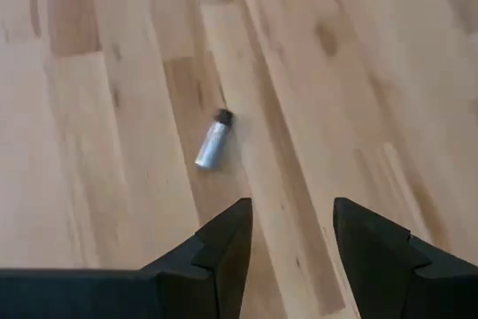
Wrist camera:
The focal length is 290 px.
Q1. How far forward is the battery, measured from the fingertips along where the gripper points?
A1. 12 centimetres

Q2. Would a move to the left bring the gripper in line with the battery? Return a boolean.
A2. true

